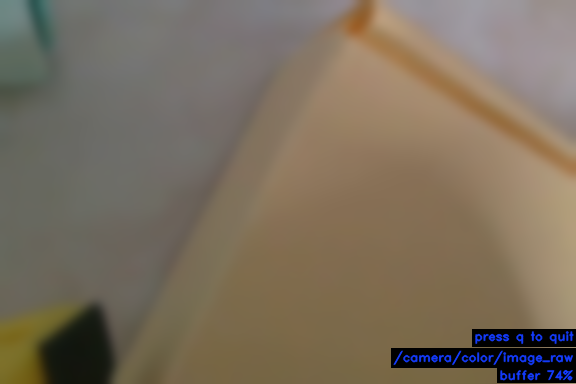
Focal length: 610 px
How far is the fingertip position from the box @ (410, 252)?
0.016 meters.
